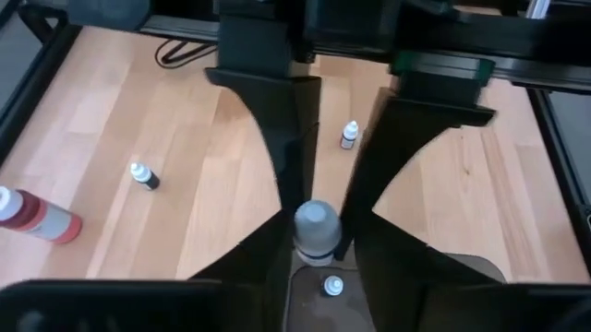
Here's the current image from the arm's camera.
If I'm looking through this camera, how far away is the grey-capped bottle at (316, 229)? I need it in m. 0.104 metres
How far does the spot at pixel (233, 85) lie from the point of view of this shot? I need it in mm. 98 millimetres
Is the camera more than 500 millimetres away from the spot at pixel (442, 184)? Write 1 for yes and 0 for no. 0
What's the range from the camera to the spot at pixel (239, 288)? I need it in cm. 4.0 centimetres
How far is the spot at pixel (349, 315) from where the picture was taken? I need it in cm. 31.4 centimetres
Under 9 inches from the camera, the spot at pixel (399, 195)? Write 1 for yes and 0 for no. 0
